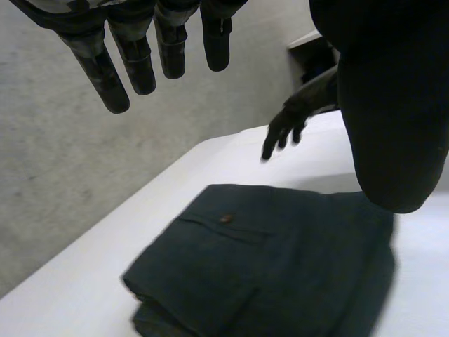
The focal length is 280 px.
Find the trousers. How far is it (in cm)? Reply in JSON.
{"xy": [266, 274], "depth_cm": 29.6}
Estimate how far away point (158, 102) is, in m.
0.857
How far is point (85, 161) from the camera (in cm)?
66.8
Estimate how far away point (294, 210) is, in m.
0.381
